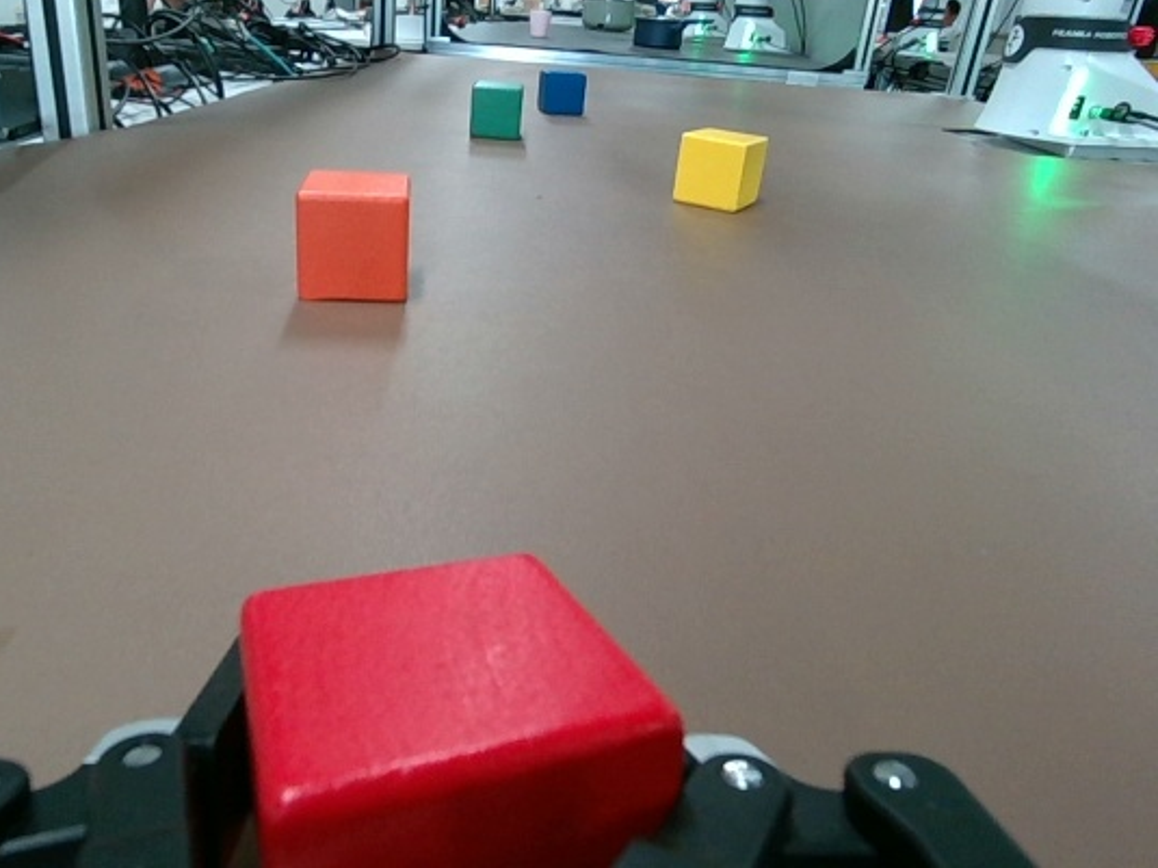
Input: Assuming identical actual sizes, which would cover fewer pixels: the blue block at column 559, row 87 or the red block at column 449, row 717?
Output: the blue block
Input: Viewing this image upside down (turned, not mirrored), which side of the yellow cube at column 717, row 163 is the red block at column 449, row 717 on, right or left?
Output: right
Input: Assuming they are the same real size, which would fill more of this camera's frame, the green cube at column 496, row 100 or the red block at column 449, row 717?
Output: the red block
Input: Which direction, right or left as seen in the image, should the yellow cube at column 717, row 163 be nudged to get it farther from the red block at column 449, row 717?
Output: right
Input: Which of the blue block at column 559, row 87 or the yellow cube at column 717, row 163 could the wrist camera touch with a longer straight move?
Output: the blue block
